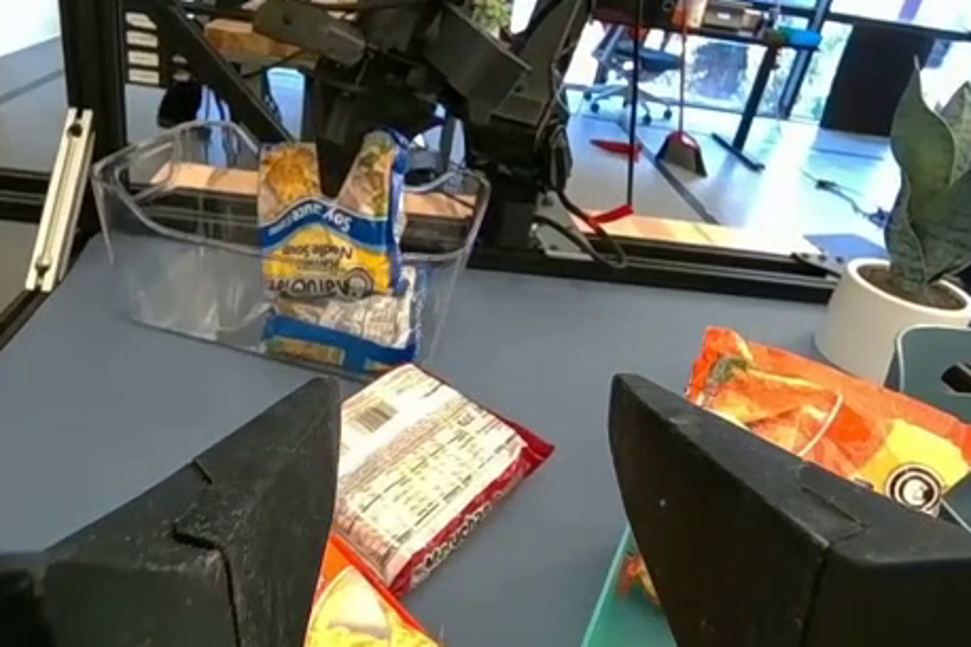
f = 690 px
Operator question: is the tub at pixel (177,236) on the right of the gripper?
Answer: no
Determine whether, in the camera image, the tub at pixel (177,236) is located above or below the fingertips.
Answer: above
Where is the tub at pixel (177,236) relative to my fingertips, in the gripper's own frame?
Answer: left: 0.172 m, then down: 0.067 m, then forward: 0.336 m
